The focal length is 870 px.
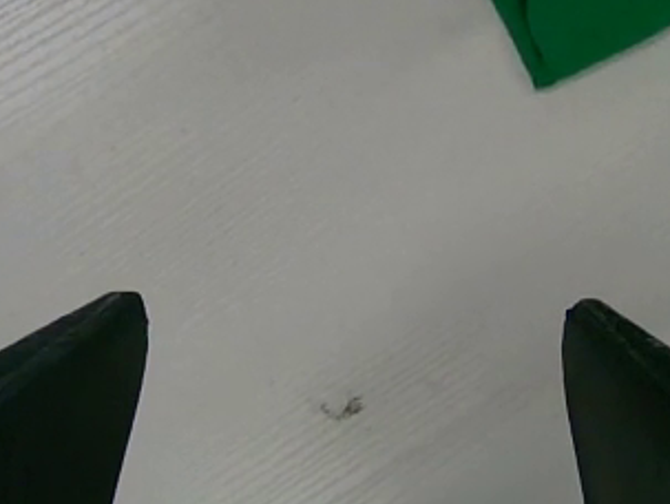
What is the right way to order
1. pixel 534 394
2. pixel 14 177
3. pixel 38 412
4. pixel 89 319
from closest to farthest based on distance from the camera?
pixel 38 412 → pixel 89 319 → pixel 14 177 → pixel 534 394

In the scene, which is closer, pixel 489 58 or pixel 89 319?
pixel 89 319

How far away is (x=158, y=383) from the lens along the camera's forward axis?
1.150ft

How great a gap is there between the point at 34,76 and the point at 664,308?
27.4 centimetres

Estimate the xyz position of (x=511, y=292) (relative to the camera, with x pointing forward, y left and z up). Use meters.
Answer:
(0.359, -0.074, -0.017)

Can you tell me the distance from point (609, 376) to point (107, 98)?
0.261 meters

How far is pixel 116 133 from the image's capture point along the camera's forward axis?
0.335 meters

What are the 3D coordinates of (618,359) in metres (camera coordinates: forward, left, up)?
(0.114, -0.038, -0.014)

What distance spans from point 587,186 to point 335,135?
10.8cm

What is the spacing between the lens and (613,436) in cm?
11.5

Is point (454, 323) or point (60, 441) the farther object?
point (454, 323)

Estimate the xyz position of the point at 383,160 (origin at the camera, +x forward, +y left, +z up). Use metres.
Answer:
(0.346, -0.020, 0.037)

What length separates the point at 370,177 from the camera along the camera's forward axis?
0.347 meters

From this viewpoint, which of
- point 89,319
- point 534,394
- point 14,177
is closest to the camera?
point 89,319

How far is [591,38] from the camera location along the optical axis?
345 mm

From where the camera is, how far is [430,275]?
35.5cm

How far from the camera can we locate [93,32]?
1.081ft

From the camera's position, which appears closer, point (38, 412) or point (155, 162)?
point (38, 412)

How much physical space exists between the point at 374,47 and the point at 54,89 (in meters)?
0.124

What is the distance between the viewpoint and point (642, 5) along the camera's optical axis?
34.4 cm

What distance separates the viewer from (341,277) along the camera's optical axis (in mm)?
351

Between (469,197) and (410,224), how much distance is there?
2.7 centimetres

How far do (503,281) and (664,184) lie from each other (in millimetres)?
81
